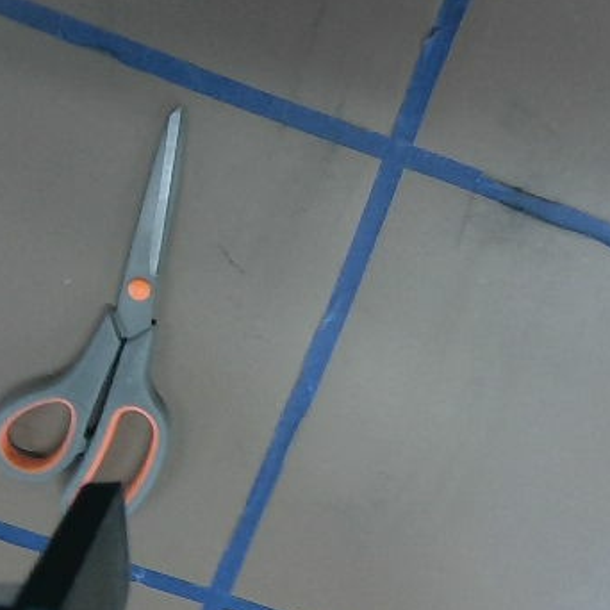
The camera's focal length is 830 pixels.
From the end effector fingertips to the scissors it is 23.8 cm.
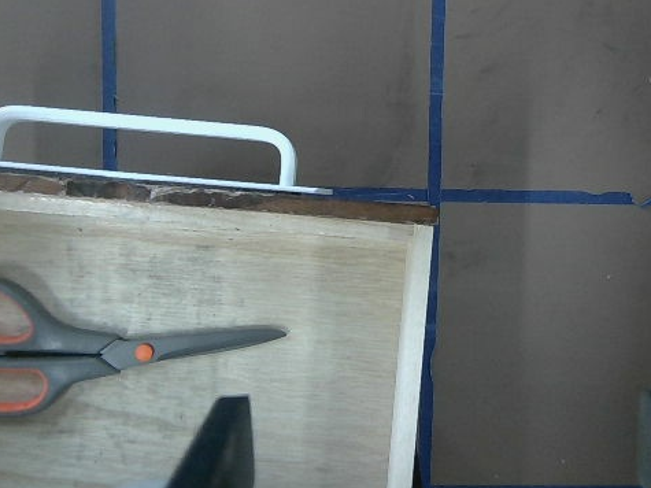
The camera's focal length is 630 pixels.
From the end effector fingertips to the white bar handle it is 29.2 cm.
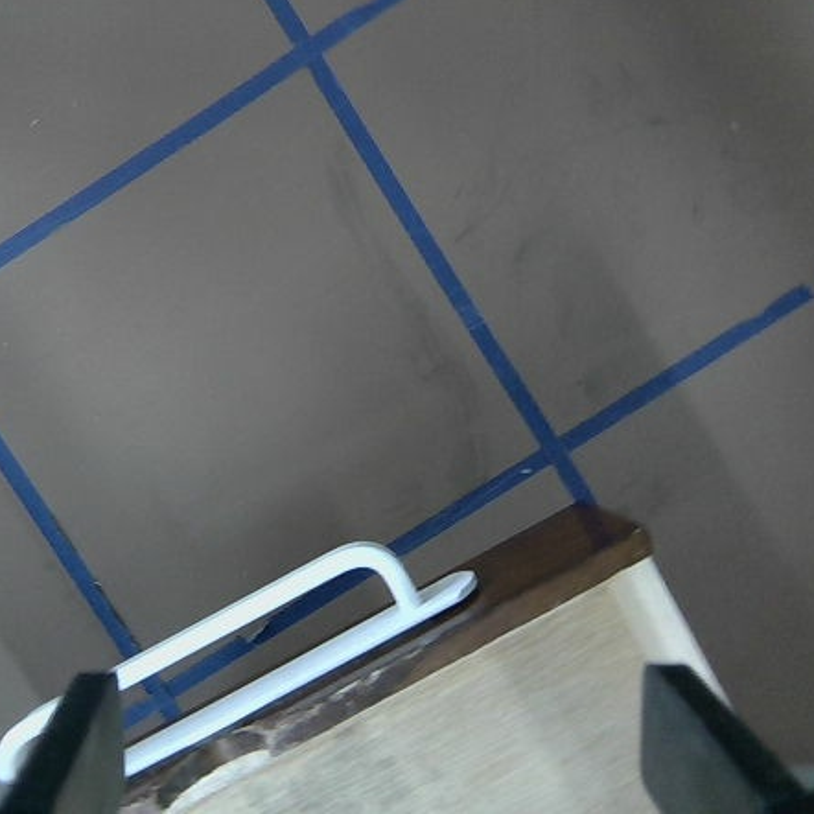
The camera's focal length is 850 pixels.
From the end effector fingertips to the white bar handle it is 14.5 cm.
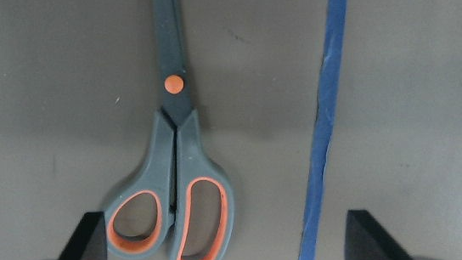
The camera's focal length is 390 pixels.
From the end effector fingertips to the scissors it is 6.6 cm.
